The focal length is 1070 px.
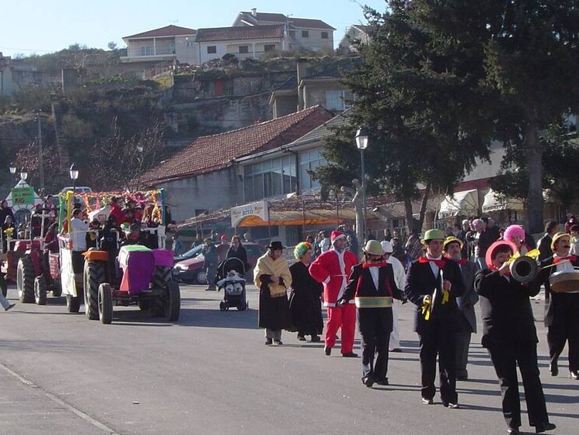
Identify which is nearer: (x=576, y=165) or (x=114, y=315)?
(x=114, y=315)

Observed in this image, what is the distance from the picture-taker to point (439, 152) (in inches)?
1401

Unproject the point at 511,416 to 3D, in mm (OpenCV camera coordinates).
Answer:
(1882, 1688, 9116)

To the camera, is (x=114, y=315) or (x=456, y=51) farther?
(x=456, y=51)

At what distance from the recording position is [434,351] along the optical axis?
1074cm

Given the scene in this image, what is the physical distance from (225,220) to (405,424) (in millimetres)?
38270

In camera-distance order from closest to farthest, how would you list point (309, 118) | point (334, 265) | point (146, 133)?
1. point (334, 265)
2. point (309, 118)
3. point (146, 133)

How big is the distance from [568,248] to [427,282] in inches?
73.0

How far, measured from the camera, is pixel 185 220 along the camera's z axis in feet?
172

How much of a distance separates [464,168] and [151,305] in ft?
57.9

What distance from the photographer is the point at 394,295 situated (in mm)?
12483

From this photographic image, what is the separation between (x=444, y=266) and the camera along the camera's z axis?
35.3ft

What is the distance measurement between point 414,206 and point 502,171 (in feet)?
22.3

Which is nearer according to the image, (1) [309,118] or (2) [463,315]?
(2) [463,315]

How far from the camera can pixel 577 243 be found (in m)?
19.8

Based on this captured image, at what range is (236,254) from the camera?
2611 cm

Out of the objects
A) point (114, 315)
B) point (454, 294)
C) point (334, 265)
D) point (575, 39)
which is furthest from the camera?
point (575, 39)

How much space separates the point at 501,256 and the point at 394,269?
6.21 metres

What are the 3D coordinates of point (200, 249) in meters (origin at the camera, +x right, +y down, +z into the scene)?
(-3.22, 1.16, 38.77)

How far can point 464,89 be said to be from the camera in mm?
32167

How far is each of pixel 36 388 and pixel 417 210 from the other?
34.0 meters

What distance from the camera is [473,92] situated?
3195 centimetres

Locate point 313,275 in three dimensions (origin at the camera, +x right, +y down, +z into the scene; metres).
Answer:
(0.33, 0.80, 14.92)
